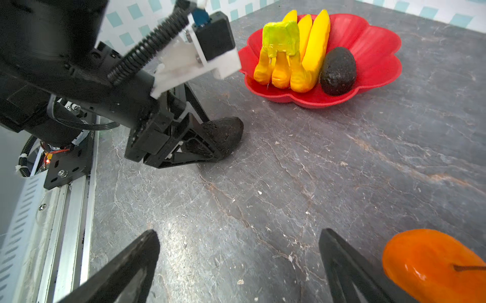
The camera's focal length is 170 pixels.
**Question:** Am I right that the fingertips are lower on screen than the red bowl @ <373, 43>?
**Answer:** yes

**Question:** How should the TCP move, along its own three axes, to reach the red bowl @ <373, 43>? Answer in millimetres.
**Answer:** 228 millimetres right, then 102 millimetres up, then 258 millimetres forward

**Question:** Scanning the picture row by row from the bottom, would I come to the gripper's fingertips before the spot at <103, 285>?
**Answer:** no

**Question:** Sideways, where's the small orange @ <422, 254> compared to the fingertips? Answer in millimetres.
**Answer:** 140 millimetres right

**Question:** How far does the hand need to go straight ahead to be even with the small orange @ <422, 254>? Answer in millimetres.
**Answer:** ~17 millimetres

